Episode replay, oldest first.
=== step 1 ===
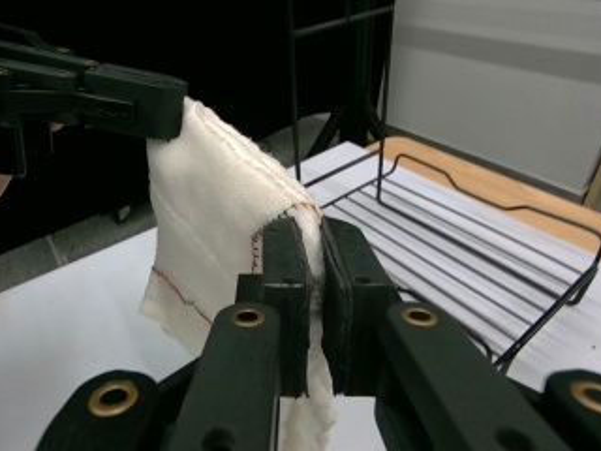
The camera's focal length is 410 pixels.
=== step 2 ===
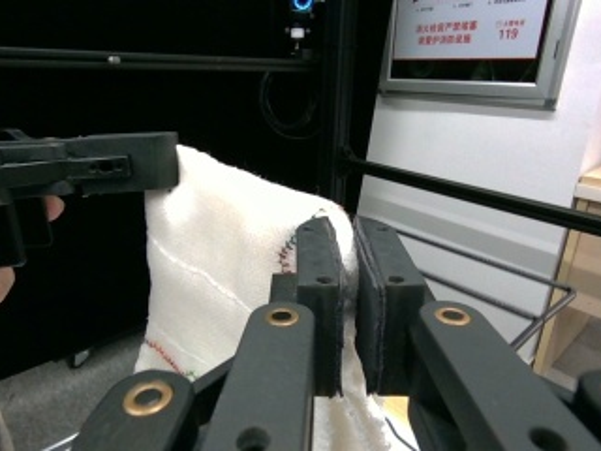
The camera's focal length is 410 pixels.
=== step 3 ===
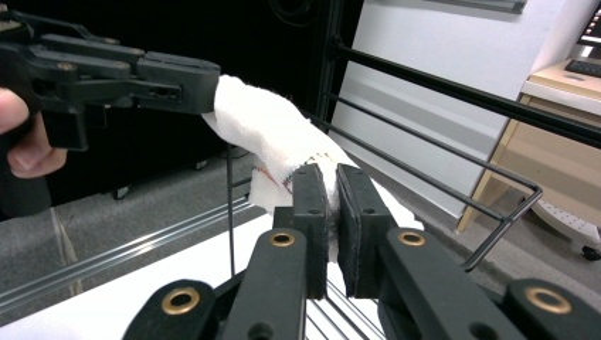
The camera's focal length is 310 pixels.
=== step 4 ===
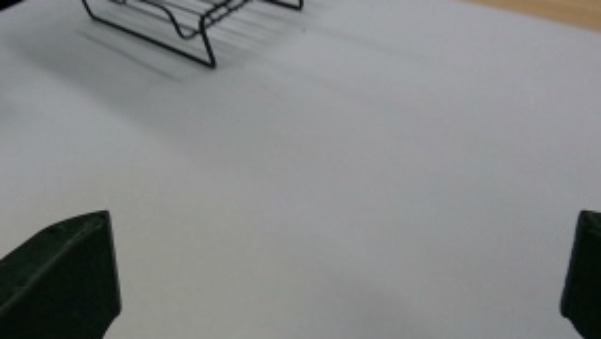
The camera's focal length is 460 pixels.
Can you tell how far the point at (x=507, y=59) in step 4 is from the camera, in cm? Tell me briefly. Depth: 32 cm.
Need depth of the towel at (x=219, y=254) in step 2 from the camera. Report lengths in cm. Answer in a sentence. I'd estimate 17 cm.
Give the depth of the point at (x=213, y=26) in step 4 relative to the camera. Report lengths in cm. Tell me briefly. Maybe 42 cm.
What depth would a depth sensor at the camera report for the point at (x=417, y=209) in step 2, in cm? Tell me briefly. Somewhere near 158 cm.
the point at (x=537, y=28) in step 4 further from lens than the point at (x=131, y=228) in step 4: Yes.
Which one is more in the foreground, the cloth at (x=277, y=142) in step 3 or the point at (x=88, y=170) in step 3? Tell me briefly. Should be the cloth at (x=277, y=142) in step 3.
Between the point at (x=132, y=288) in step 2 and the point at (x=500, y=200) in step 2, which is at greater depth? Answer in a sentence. That's the point at (x=132, y=288) in step 2.
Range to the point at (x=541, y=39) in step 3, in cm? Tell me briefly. About 98 cm.
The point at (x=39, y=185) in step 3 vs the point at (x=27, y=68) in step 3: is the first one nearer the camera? No.
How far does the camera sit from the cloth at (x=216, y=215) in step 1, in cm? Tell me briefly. About 16 cm.
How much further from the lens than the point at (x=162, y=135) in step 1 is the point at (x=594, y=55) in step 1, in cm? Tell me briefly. About 99 cm further away.
